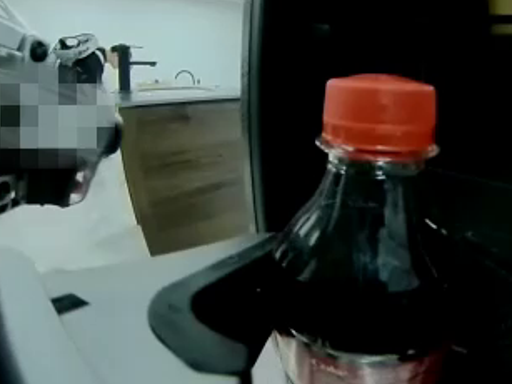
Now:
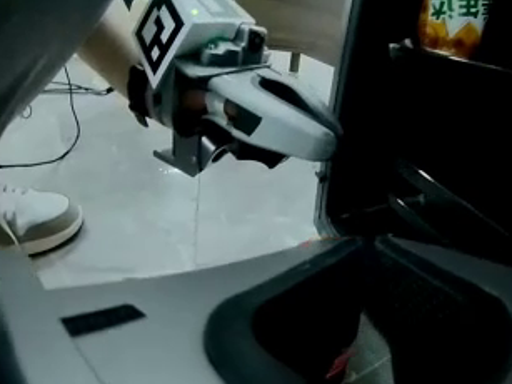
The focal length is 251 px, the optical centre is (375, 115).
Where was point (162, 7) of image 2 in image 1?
moved
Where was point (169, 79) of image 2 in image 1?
moved
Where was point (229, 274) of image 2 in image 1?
on the gripper
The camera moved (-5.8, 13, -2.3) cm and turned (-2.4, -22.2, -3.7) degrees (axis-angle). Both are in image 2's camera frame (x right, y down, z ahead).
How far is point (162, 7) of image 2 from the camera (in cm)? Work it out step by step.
In image 1: it moved, so can't triangulate
Depth by eye ≈ 15.6 cm
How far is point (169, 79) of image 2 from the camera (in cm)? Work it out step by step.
In image 1: it moved, so can't triangulate
Depth by eye ≈ 16.0 cm
